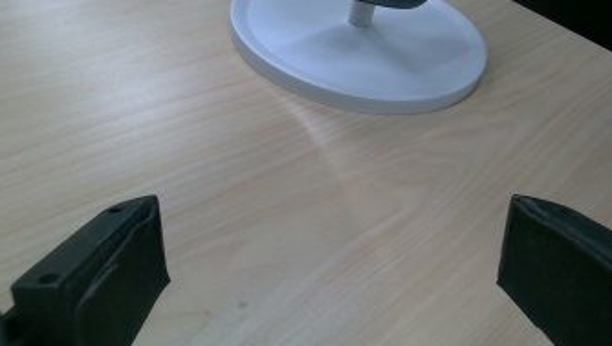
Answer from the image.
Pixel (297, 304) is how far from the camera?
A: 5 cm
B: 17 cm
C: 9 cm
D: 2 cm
B: 17 cm

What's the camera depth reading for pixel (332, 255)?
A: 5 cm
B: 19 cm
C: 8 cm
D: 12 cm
B: 19 cm

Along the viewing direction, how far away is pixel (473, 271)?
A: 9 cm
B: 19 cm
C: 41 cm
B: 19 cm

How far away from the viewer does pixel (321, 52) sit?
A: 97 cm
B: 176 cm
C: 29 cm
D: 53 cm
C: 29 cm

